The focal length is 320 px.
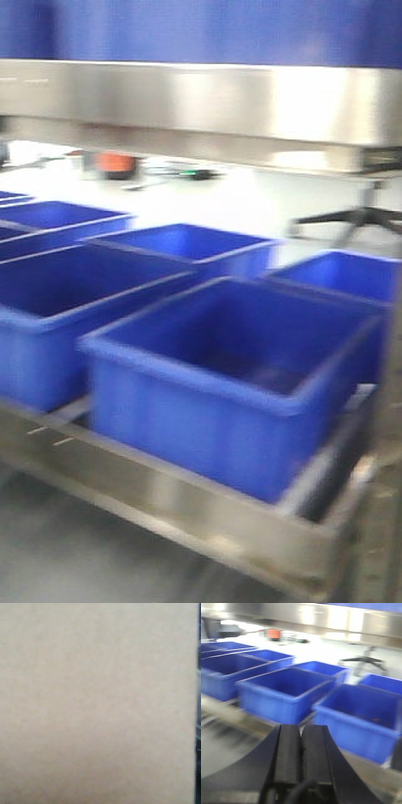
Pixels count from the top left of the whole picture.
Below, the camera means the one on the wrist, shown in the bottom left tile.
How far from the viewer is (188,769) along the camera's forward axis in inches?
3.23

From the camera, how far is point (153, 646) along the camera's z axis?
0.253 ft

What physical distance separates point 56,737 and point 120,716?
0.053 ft

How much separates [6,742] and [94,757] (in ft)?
0.070

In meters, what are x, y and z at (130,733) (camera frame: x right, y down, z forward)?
(0.007, 0.007, 0.078)

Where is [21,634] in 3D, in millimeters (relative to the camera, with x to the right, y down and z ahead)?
(-18, -16, 74)

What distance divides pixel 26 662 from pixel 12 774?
0.027 m

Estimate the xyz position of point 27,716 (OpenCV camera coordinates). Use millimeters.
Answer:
(-17, 3, 75)

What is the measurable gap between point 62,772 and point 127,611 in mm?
41

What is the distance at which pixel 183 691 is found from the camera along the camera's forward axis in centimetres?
8.1

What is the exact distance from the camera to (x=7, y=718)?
0.247 feet

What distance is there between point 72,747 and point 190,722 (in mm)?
30

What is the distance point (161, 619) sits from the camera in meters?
0.078

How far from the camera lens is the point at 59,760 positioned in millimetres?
77

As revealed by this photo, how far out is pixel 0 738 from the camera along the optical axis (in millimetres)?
75

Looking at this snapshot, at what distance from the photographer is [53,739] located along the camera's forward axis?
0.076 metres

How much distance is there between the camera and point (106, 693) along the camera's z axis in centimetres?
7.6
